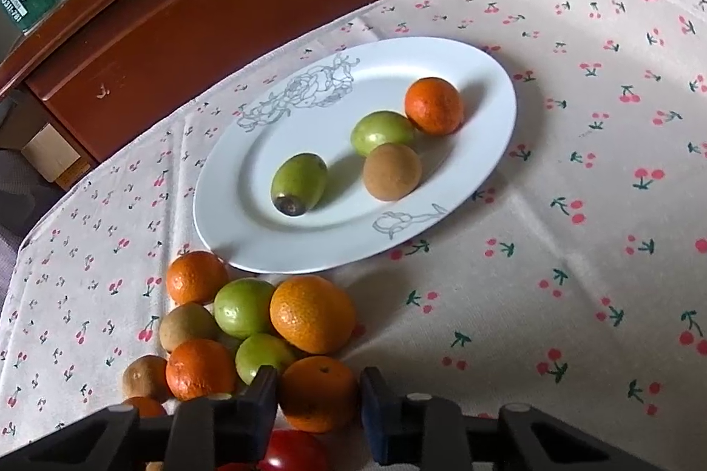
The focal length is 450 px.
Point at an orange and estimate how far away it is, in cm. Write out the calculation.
Pixel: (314, 313)
Endpoints: (275, 290), (349, 338)
Span in pixels = √((349 − 275)² + (338 − 290)²) = 88 px
Real span ≈ 3.5 cm
Distance = focal length × real span ÷ span in pixels = 450 × 3.5 ÷ 88 = 17.9 cm
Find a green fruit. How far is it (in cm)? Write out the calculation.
Pixel: (300, 179)
Endpoints: (284, 213), (313, 154)
Span in pixels = √((313 − 284)² + (213 − 154)²) = 66 px
Real span ≈ 3.5 cm
Distance = focal length × real span ÷ span in pixels = 450 × 3.5 ÷ 66 = 23.9 cm
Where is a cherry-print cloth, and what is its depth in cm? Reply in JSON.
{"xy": [620, 280], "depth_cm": 14.2}
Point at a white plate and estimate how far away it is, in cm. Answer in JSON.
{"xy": [314, 111], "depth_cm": 29.9}
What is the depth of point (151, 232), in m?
0.316
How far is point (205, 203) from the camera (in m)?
0.273
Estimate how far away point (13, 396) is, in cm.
28.6
